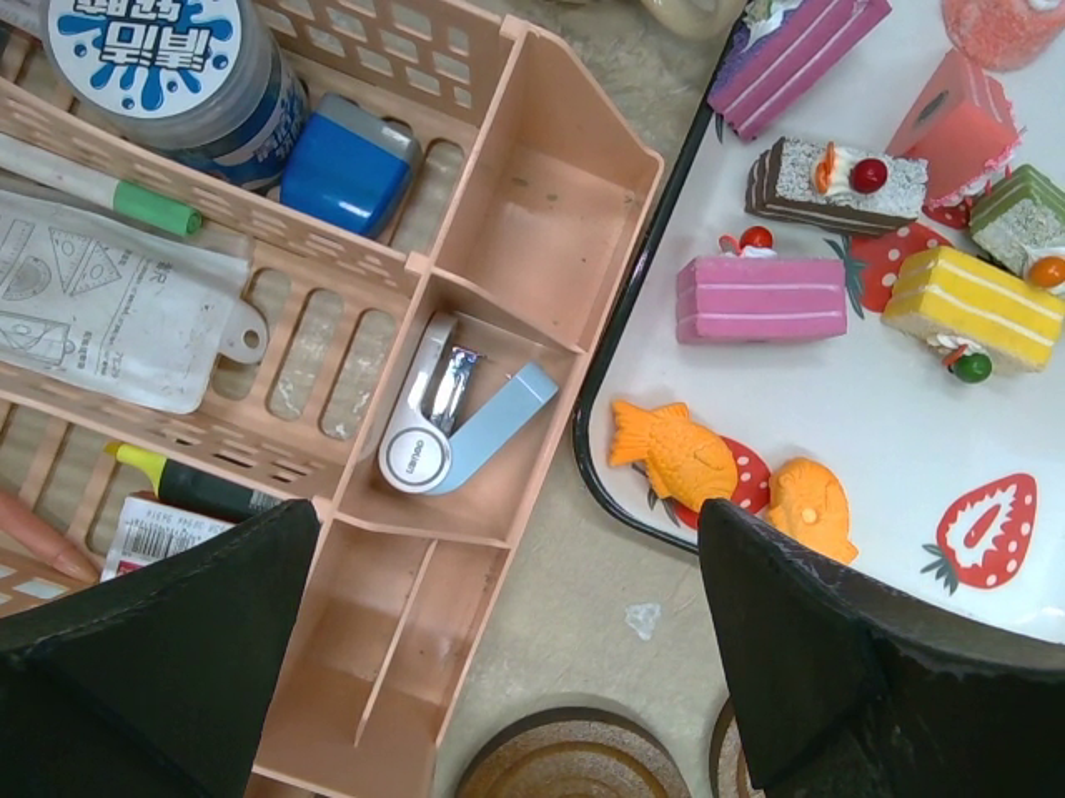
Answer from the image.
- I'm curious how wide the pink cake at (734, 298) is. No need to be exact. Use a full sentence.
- The pink cake at (734, 298) measures 3 cm across.
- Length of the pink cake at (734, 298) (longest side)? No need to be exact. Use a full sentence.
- The actual length of the pink cake at (734, 298) is close to 7 cm.
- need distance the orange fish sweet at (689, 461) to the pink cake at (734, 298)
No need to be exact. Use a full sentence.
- The 3D distance between the orange fish sweet at (689, 461) and the pink cake at (734, 298) comes to 7 cm.
